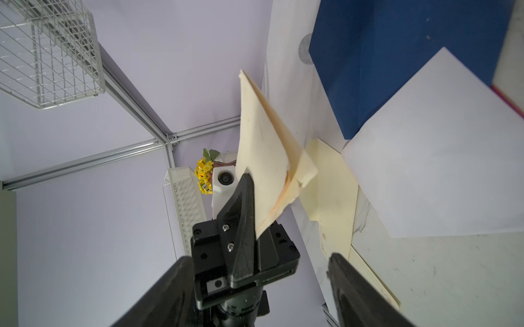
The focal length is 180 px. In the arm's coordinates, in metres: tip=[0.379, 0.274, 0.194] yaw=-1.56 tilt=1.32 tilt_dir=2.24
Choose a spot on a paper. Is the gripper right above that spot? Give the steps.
Paper: at (434, 157)
Going straight down, the gripper lands at: (517, 164)
Error right in the image: about -0.027 m
Error up in the image: about -0.040 m, ignoring height (the point only appears above the landing spot because of the viewpoint)
Image right, in the arm's axes = (cos(yaw), sin(yaw)) = (cos(-1.56), sin(-1.56)) = (0.011, -1.000)
Image up, in the arm's axes = (-sin(yaw), cos(yaw)) = (1.000, 0.011)
Move = error right * image right + error up * image up = -0.027 * (0.011, -1.000) + (-0.040) * (1.000, 0.011) = (-0.040, 0.027) m
Target = tip + move = (0.379, 0.274) + (-0.040, 0.027) = (0.339, 0.301) m
Distance to move = sqrt((-0.040)^2 + 0.027^2) = 0.048 m
Lined up (within 0.02 m)? 0.048 >= 0.02, so no
